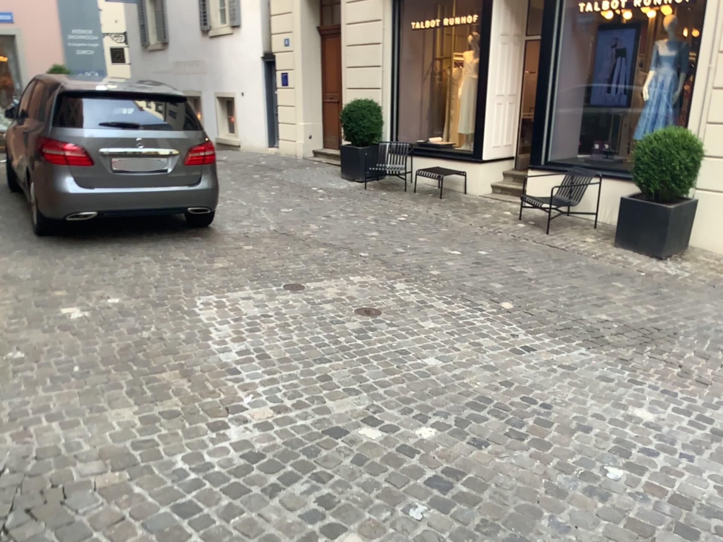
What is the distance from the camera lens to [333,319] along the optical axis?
424 centimetres

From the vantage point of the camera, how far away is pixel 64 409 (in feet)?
8.81

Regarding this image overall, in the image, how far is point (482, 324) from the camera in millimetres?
4457

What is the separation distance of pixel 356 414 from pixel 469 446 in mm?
557

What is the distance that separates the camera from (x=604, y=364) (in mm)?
3904

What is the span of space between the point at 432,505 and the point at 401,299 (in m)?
2.68

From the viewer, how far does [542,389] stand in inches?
134

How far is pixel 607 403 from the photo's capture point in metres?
3.29

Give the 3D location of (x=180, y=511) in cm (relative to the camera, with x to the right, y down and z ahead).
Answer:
(-61, 83, 206)

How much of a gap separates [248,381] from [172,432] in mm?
634

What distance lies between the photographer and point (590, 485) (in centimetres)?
247

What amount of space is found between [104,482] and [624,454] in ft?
7.35

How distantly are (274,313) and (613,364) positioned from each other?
2328mm

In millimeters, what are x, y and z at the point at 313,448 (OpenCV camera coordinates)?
(-180, 765, 2553)

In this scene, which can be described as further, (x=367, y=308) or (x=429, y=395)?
(x=367, y=308)

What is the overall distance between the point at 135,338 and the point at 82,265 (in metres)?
1.74

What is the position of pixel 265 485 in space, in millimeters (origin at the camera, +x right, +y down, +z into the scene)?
(-343, 817, 2262)

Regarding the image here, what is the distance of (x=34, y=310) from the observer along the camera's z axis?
3881 millimetres

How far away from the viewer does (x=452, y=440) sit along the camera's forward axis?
8.96ft
